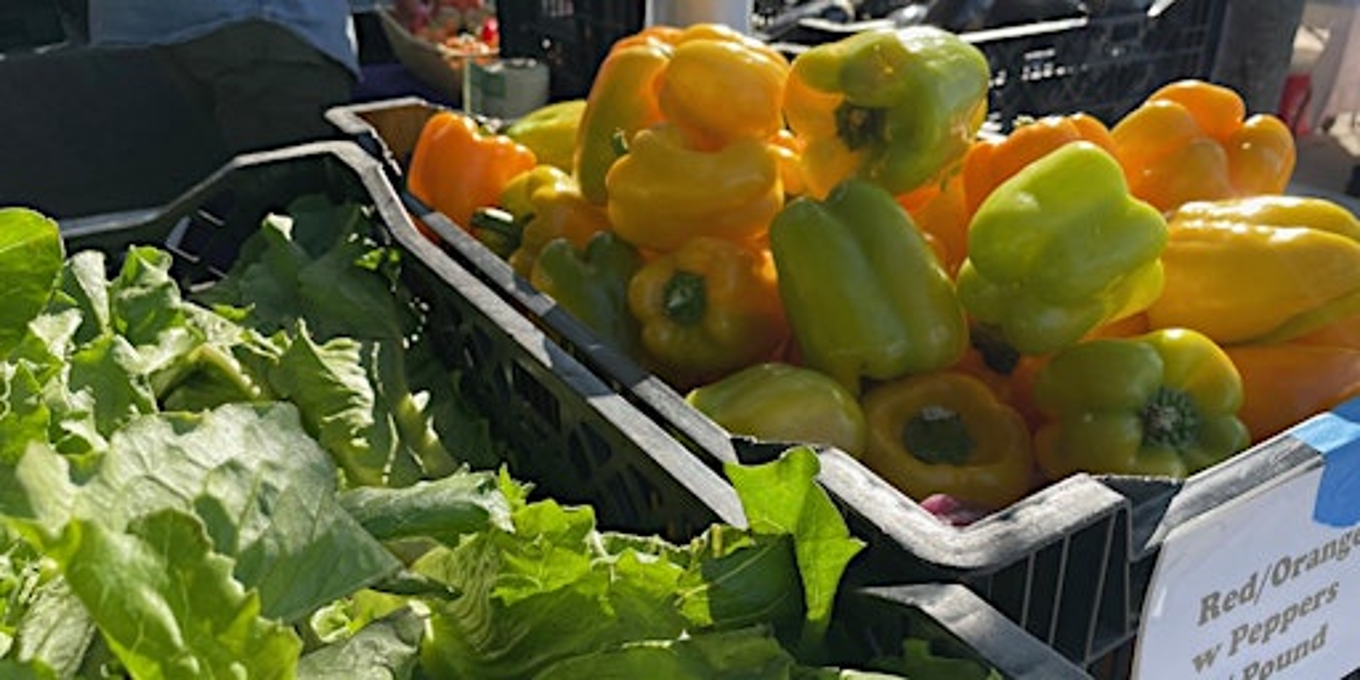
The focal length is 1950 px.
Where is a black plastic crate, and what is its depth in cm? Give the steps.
Position in the image: (468, 333)
Endpoints: (197, 184), (739, 524)
Size in pixels = √((739 − 197)² + (524 − 184)²) = 640 px
Physical size ≈ 31.0 cm
Distance from the camera = focal length × physical size / size in pixels = 1950 × 31.0 / 640 = 94.5 cm
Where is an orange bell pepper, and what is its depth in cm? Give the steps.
Position in the image: (1201, 147)
Endpoints: (1114, 139), (1294, 152)
Size in pixels = √((1294 − 1114)² + (152 − 139)²) = 180 px
Physical size ≈ 9.8 cm
Distance from the camera = focal length × physical size / size in pixels = 1950 × 9.8 / 180 = 106.2 cm
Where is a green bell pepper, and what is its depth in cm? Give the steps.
Position in the image: (1138, 407)
Endpoints: (1045, 415), (1241, 397)
Size in pixels = √((1241 − 1045)² + (415 − 397)²) = 197 px
Physical size ≈ 9.2 cm
Distance from the camera = focal length × physical size / size in pixels = 1950 × 9.2 / 197 = 91.1 cm
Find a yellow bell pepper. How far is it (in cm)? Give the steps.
Position in the image: (885, 107)
Endpoints: (790, 128), (986, 83)
Size in pixels = √((986 − 790)² + (128 − 83)²) = 201 px
Physical size ≈ 10.3 cm
Distance from the camera = focal length × physical size / size in pixels = 1950 × 10.3 / 201 = 99.9 cm
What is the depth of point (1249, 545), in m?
0.80
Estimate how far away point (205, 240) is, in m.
1.17
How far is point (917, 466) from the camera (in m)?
0.92
